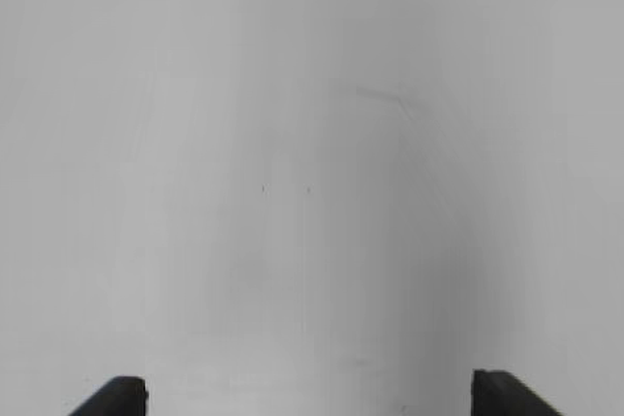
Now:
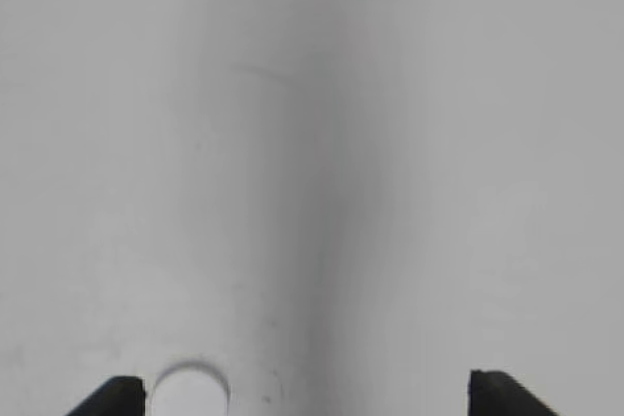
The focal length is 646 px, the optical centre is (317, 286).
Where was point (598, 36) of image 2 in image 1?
out of view
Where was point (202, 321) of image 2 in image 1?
[316, 411]
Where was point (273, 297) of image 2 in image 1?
[402, 380]
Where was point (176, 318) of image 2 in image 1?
[284, 408]
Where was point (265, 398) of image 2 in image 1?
out of view
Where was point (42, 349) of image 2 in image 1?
out of view
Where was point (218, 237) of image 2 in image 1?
[333, 307]
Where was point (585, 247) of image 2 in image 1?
out of view
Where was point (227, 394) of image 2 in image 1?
out of view
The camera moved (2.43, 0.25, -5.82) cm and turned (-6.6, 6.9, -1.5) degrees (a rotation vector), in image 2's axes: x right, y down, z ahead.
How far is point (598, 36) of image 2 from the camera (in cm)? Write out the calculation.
Match in image 1: out of view, so can't triangulate
Depth ≈ 34.2 cm
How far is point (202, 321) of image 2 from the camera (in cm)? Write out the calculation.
Match in image 1: (316, 411)
Lens distortion: small
Without the rotation = (316, 411) rotated by (6.6, -6.9, 1.5) degrees = (236, 335)
Parallax in x = 236 − 202 = 34 px
Pixels from centre = 236 − 317 = -81 px
Depth = (focal length × move right − pixels from centre × move ahead) / parallax = (646 × 2.43 − (-81) × (-5.82)) / 34 = (1569.78 − 471.42) / 34 = 1098.36 / 34 = 32.3 cm
